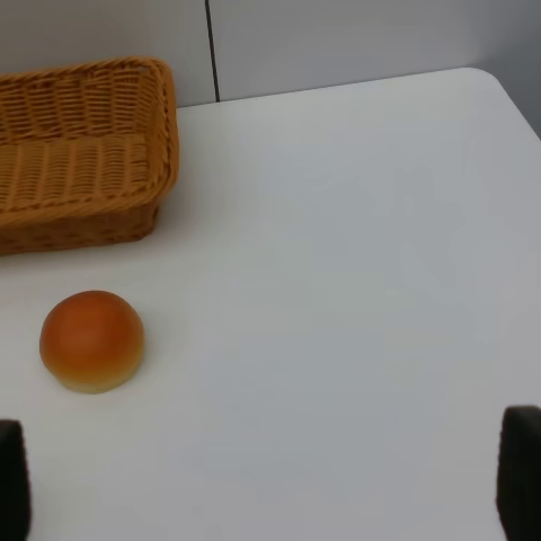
The peach-like fruit is located 31.7 cm from the end effector's fingertips.
